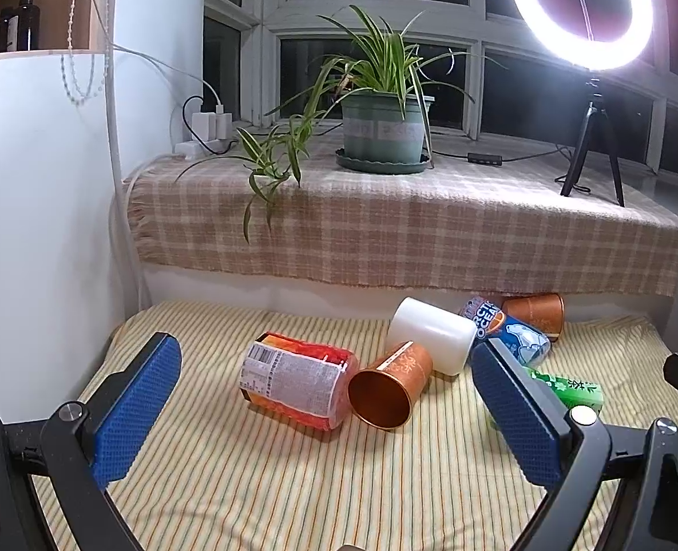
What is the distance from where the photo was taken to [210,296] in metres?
0.515

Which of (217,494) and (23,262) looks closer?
(217,494)

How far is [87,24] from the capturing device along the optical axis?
11.09 inches

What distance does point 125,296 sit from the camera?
0.491m

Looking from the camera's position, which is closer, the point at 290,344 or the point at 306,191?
the point at 290,344

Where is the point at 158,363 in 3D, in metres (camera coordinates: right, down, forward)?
(-0.052, 0.027, 0.091)

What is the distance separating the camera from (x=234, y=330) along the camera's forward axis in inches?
18.41

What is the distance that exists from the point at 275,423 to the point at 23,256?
0.340m

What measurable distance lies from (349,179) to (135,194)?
31.0 centimetres

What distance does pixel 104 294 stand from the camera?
1.448ft

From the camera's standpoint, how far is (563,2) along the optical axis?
0.341 m

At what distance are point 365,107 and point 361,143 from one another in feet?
0.179

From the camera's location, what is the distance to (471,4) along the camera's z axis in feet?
2.756

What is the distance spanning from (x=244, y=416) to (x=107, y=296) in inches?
11.56

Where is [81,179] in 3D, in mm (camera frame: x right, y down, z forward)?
(-340, -119, 361)

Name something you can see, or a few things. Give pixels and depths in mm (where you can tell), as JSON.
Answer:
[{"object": "white cup", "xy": [433, 335], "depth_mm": 383}, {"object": "striped bed", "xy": [265, 507], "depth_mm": 251}, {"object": "red cup", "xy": [296, 384], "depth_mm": 305}, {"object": "copper cup", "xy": [391, 385]}]

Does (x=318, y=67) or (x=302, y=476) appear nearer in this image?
(x=302, y=476)

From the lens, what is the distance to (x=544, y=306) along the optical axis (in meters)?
0.429
